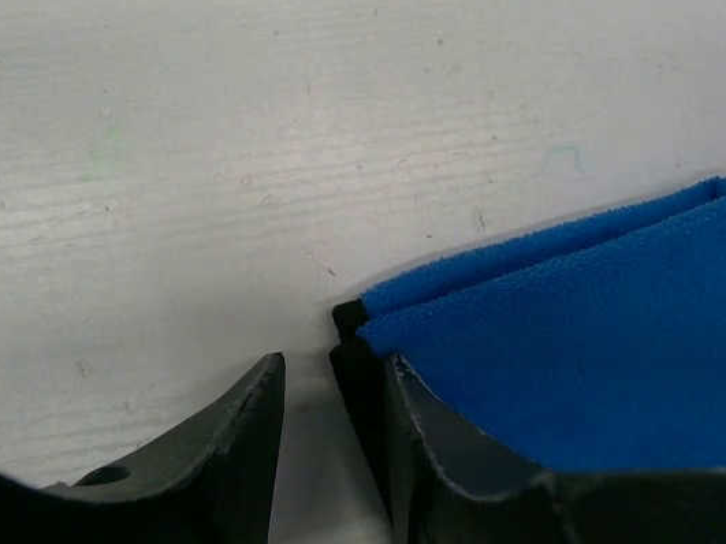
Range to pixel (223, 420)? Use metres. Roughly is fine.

0.10 metres.

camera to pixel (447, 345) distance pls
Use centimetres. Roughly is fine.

15 centimetres.

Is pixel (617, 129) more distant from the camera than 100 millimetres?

Yep.

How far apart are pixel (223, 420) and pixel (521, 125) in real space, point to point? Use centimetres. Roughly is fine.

13 centimetres.

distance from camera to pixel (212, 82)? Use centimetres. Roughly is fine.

15 centimetres.

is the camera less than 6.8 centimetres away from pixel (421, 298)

Nope.

